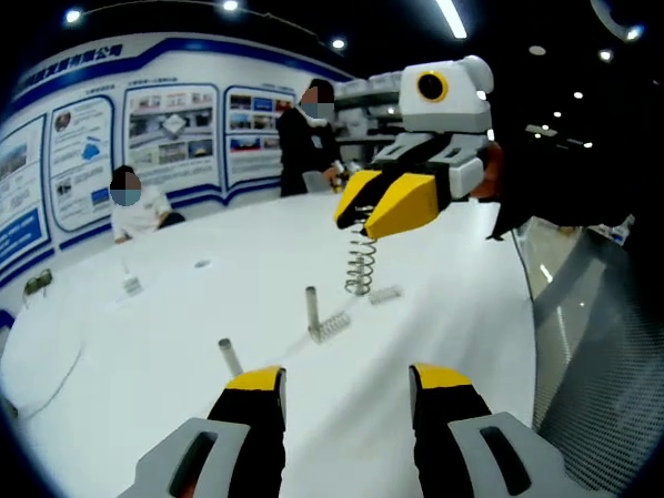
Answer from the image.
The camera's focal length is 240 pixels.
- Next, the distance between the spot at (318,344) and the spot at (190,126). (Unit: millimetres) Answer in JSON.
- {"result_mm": 2244}
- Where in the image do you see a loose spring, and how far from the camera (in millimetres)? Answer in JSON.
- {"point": [334, 323], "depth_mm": 280}
